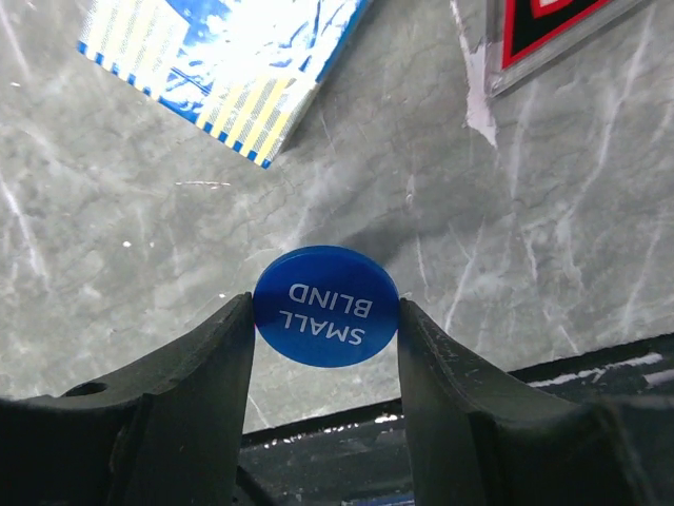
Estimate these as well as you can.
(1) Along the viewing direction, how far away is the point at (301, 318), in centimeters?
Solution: about 14.6 centimeters
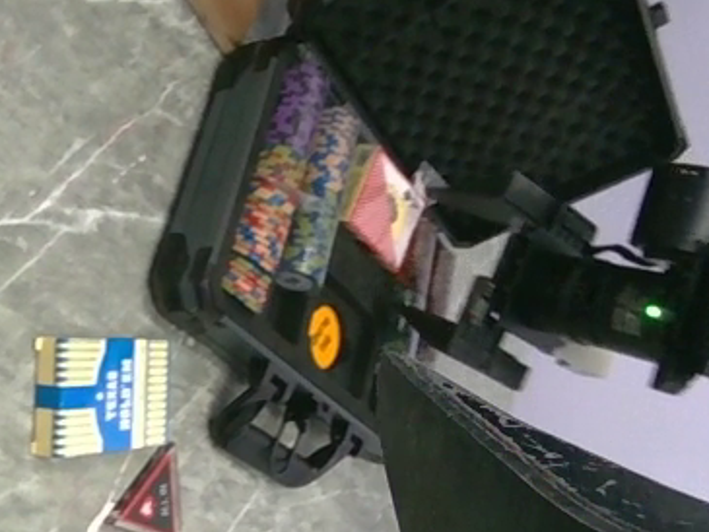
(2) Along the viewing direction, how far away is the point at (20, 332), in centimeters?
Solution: about 43.0 centimeters
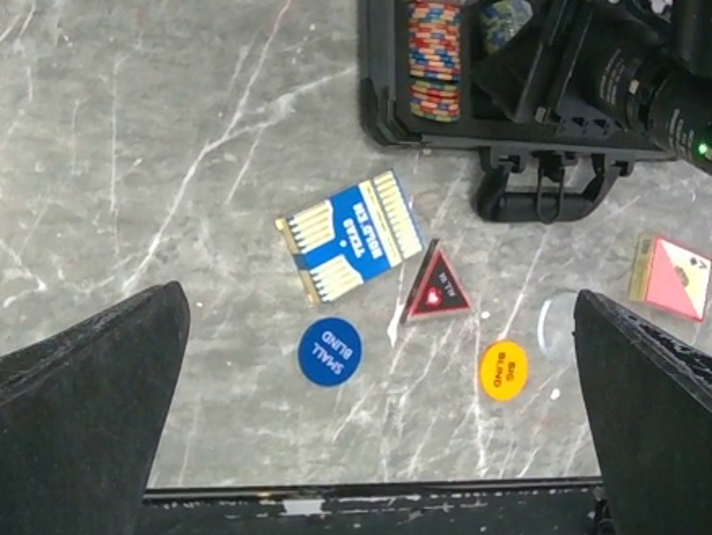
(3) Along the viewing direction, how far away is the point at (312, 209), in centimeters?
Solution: about 48.0 centimeters
